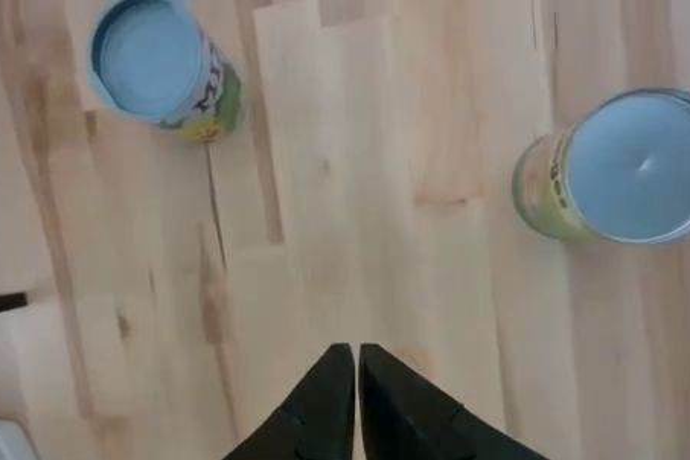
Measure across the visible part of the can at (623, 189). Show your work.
Actual size ≈ 6.4 cm
Endpoints: (623, 95), (623, 241)
Size in pixels = 241 − 95 = 146 px
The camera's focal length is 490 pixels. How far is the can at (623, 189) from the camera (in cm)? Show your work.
Depth = focal length × actual size / size in pixels = 490 × 6.4 / 146 = 21.5 cm
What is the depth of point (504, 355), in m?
0.325
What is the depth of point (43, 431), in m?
0.380
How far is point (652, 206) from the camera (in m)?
0.215
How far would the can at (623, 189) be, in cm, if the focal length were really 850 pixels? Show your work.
Depth = focal length × actual size / size in pixels = 850 × 6.4 / 146 = 37.3 cm
